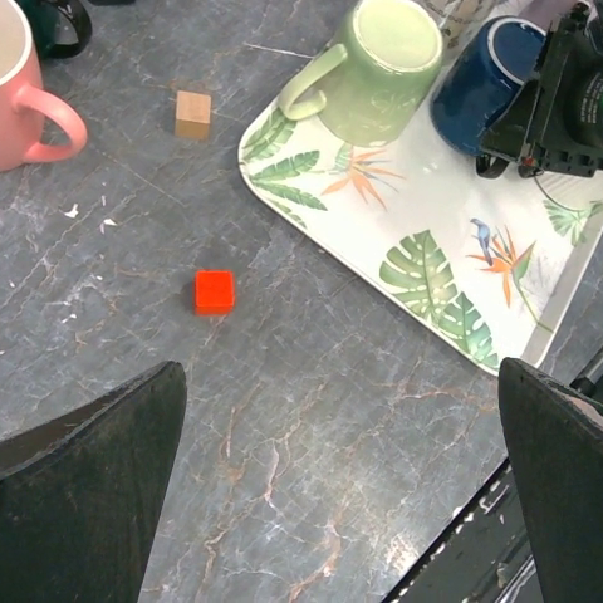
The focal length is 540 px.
<question>Give the depth of the pale green mug near column 376, row 57 relative to the camera.</question>
<answer>38.7 cm.</answer>
<question>Does reaching the pale green mug near column 376, row 57 mean moving the hand left or right?</question>
<answer>Right.</answer>
